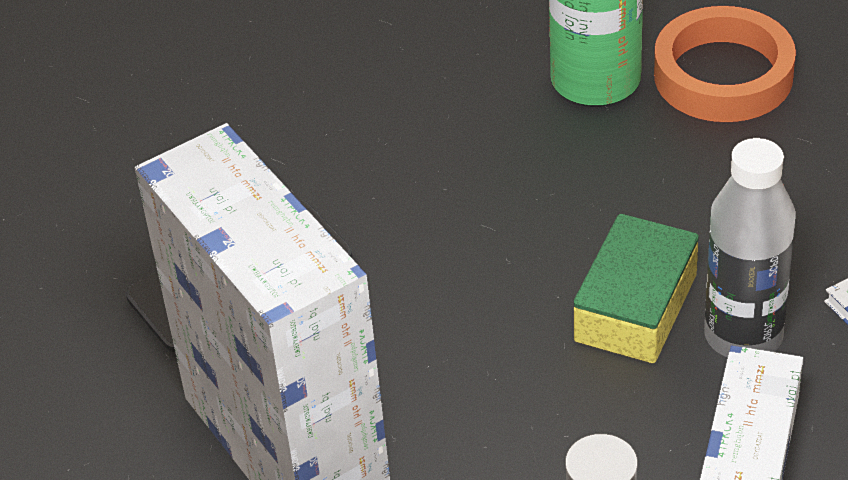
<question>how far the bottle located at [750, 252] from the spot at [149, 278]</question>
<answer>41cm.</answer>
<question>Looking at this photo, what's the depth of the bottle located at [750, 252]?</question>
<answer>124cm.</answer>
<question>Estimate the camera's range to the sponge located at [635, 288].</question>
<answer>130cm.</answer>
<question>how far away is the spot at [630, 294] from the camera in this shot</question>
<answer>130cm.</answer>
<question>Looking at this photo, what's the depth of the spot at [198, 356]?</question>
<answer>123cm.</answer>
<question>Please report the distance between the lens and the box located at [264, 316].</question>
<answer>108cm.</answer>
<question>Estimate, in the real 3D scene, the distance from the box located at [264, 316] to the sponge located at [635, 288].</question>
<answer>31cm.</answer>
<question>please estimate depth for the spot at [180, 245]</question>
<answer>115cm.</answer>
